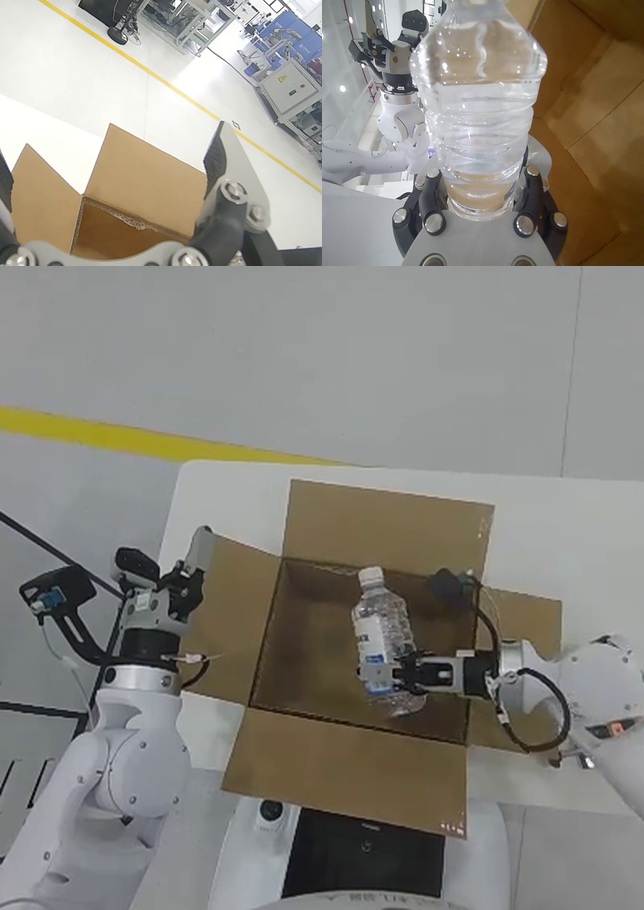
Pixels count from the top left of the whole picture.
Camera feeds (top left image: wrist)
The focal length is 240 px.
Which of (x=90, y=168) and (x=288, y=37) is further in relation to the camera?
(x=288, y=37)

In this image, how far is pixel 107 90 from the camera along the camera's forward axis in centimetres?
195.0

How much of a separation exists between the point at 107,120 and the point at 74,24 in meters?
1.20

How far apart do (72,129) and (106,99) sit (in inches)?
52.37

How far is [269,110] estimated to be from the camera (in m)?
4.95

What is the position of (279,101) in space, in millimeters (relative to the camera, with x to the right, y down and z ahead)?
(2102, -578, 4642)

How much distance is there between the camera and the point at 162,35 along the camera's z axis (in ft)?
12.11

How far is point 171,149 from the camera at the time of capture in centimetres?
209.8

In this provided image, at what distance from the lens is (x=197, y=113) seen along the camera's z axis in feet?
9.33

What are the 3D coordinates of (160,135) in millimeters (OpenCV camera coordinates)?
(-8, 17, 2103)

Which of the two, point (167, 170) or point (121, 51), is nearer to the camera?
point (167, 170)

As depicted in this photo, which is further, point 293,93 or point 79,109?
point 293,93

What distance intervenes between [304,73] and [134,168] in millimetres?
4906

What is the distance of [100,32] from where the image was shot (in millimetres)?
2439

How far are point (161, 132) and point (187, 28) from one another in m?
2.41

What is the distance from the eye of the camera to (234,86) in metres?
4.51

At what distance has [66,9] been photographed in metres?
2.24
